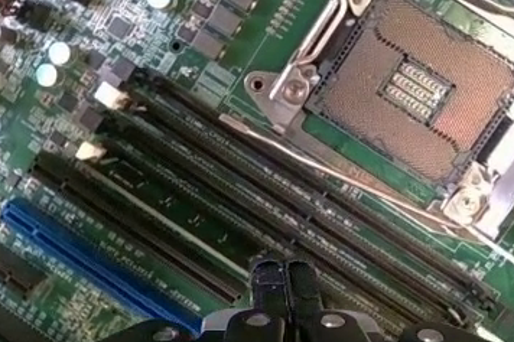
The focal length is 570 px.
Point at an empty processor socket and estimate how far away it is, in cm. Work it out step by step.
Position in the image: (415, 87)
Endpoints: (346, 43), (488, 137)
Span in the image = sqrt((488 - 346)^2 + (137 - 43)^2) = 170 px
Actual span: about 5.9 cm
Depth = focal length * actual span / span in the image = 570 * 5.9 / 170 = 19.8 cm
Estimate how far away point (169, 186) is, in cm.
20.2
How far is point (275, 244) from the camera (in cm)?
20.7
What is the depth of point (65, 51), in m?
0.20
